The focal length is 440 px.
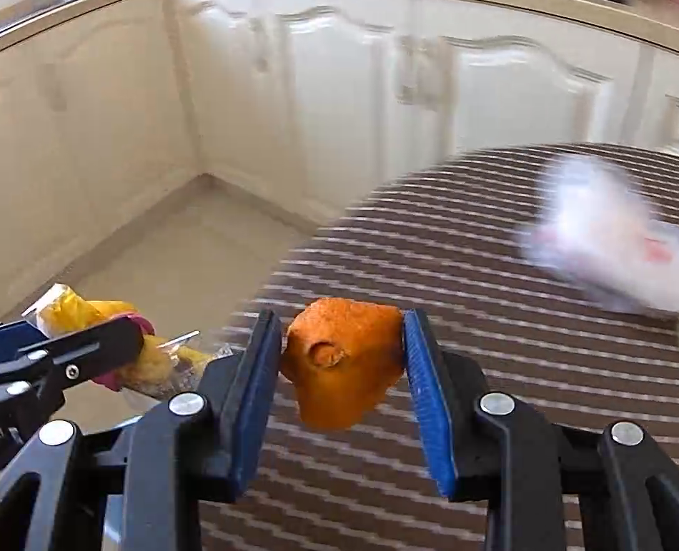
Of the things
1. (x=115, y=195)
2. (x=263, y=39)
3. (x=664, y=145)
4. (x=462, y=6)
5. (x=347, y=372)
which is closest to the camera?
(x=347, y=372)

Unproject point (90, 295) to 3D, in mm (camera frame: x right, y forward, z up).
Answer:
(-760, 1206, -85)

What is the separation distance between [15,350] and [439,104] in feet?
2.580

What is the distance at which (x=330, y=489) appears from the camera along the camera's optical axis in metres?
0.171

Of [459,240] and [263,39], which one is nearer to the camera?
[459,240]

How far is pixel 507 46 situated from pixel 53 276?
131.9 centimetres

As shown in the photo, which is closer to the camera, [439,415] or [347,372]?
[439,415]

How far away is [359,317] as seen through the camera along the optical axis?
0.393 ft

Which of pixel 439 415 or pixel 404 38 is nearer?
pixel 439 415

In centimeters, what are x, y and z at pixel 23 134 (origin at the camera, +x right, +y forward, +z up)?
(-82.1, 88.6, 33.0)

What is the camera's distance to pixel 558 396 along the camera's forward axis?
0.623 ft

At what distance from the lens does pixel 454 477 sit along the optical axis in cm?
6.7

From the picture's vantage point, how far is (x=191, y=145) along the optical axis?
1.380 metres

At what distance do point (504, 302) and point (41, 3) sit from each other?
1.751m

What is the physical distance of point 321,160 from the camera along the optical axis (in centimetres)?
108.6

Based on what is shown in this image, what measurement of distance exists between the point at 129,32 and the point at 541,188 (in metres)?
1.179

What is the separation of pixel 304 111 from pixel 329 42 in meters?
0.213

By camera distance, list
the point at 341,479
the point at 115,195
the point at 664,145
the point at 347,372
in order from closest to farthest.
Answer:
the point at 347,372 → the point at 341,479 → the point at 664,145 → the point at 115,195

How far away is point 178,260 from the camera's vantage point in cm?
130.7

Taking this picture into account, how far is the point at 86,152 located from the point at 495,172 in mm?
1156

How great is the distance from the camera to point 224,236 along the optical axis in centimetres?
137.5

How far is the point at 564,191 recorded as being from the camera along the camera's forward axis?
0.215 m

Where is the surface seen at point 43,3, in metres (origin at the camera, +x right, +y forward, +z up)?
(-1.085, 1.096, 0.930)
